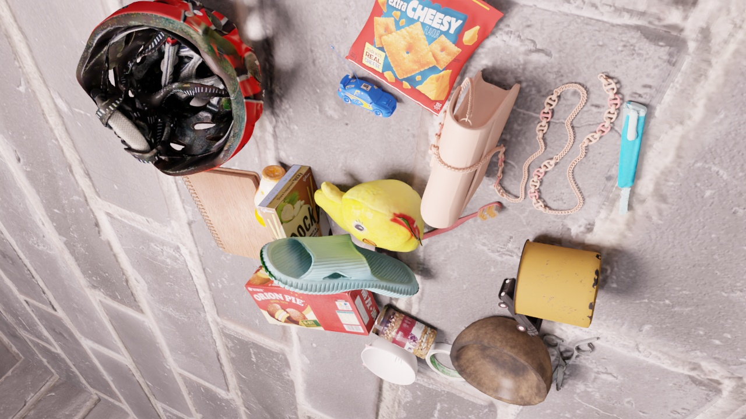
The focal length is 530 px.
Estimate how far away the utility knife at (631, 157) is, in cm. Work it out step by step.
Edge pixels: (635, 101), (625, 213)
Physical size parallel to the image plane ~ 12.2 cm
Size in pixels = sqrt((635 - 625)**2 + (213 - 101)**2) = 112 px
Distance from the camera = focal length * physical size / size in pixels = 530 * 12.2 / 112 = 57.7 cm
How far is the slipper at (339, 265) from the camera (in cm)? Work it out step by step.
Edge pixels: (262, 265), (412, 271)
Physical size parallel to the image plane ~ 22.2 cm
Size in pixels = sqrt((412 - 262)**2 + (271 - 265)**2) = 150 px
Distance from the camera = focal length * physical size / size in pixels = 530 * 22.2 / 150 = 78.4 cm
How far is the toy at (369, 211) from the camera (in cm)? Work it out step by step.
Edge pixels: (315, 201), (421, 201)
Physical size parallel to the image plane ~ 15.1 cm
Size in pixels = 421 - 315 = 106 px
Distance from the camera = focal length * physical size / size in pixels = 530 * 15.1 / 106 = 75.5 cm
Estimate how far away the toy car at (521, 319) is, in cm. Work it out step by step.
Edge pixels: (503, 281), (537, 335)
Physical size parallel to the image plane ~ 9.4 cm
Size in pixels = sqrt((537 - 503)**2 + (335 - 281)**2) = 64 px
Distance from the camera = focal length * physical size / size in pixels = 530 * 9.4 / 64 = 77.8 cm
